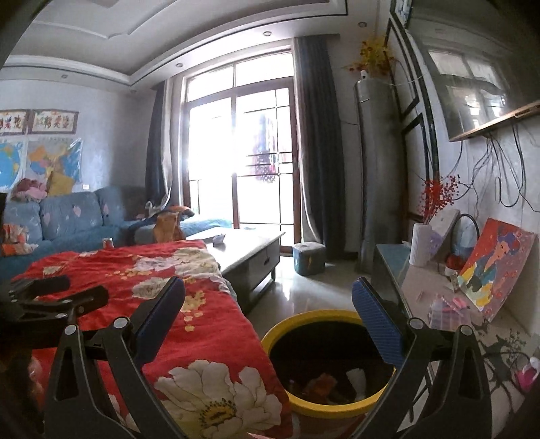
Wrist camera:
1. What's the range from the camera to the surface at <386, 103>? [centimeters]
140.2
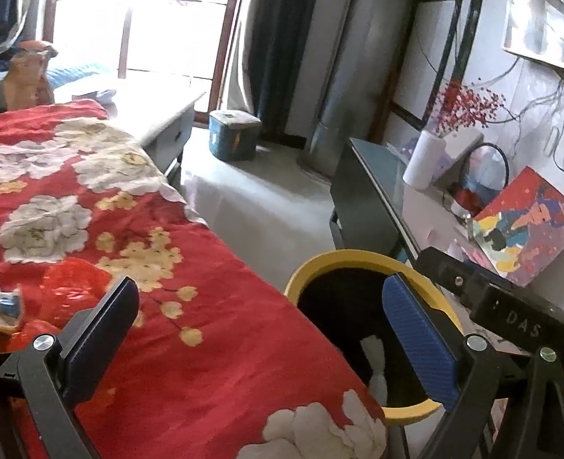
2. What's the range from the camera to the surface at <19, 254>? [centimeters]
20.3
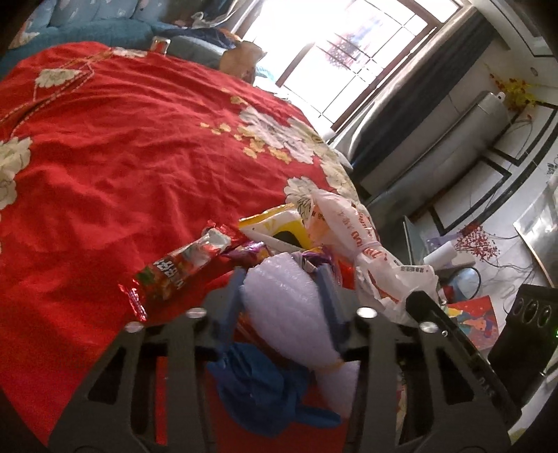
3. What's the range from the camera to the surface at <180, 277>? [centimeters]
12.2
